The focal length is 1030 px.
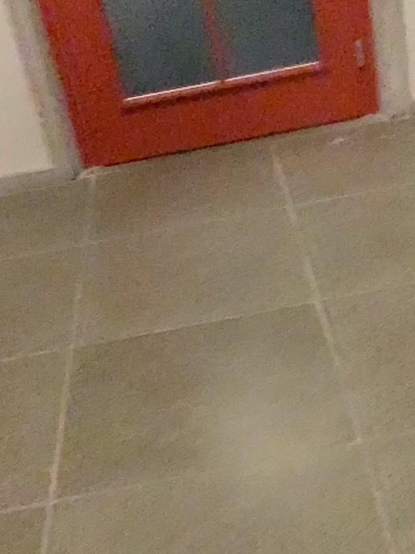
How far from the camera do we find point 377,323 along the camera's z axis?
264cm

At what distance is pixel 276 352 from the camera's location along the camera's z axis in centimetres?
261

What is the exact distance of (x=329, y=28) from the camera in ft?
12.7

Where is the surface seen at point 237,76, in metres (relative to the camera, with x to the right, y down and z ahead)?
(0.12, -0.75, 3.95)

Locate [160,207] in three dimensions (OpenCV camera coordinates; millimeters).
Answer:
(-162, -239, 3623)

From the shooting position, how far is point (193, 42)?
3.88m

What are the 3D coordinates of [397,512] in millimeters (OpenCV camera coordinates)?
(376, 466, 1992)

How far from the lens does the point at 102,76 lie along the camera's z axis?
12.8 feet

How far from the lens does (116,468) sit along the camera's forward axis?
2.30 meters

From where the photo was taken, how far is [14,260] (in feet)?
11.3

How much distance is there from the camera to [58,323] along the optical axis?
2978mm

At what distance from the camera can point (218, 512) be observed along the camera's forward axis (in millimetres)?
2097
